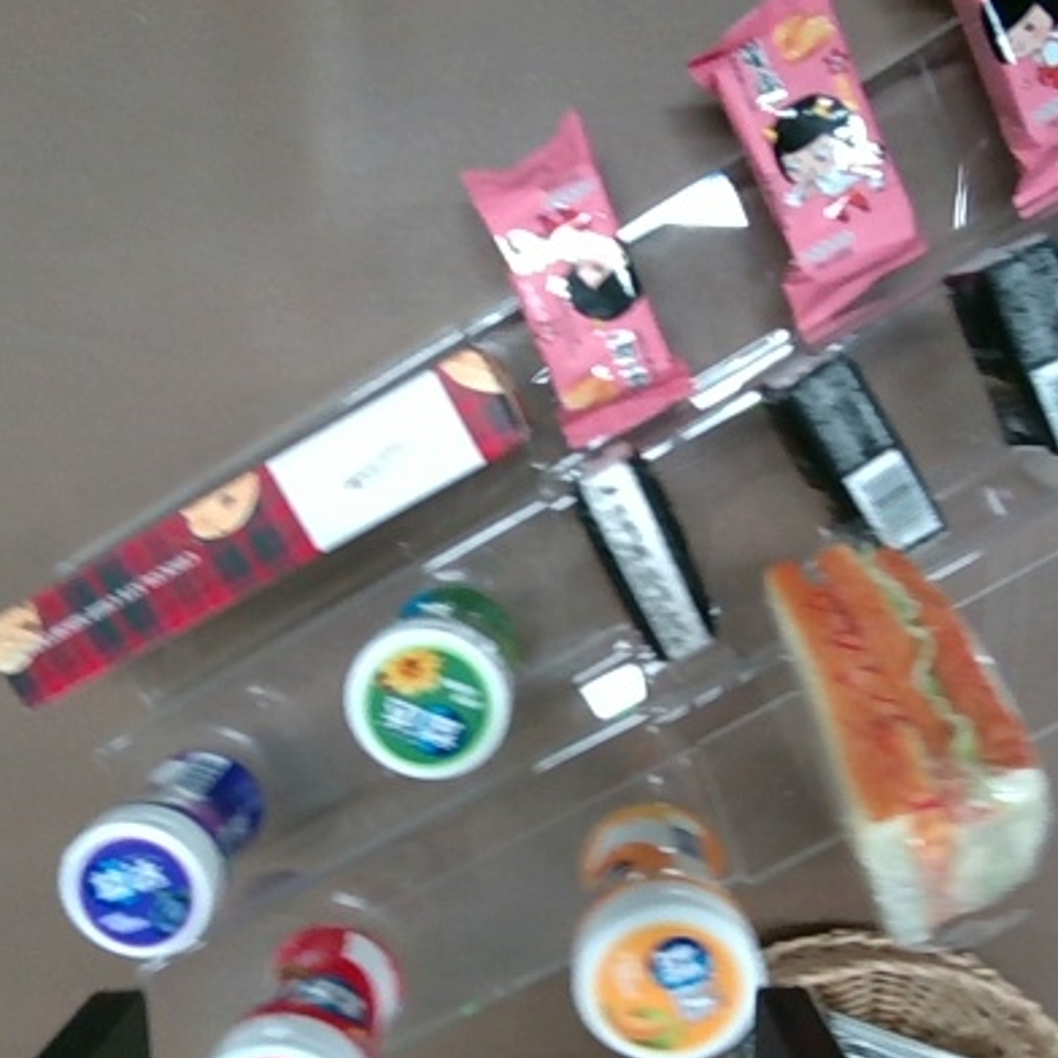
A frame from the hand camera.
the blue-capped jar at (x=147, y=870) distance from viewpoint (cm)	37.4
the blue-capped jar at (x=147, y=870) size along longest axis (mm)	89
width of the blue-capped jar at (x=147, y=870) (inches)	1.9
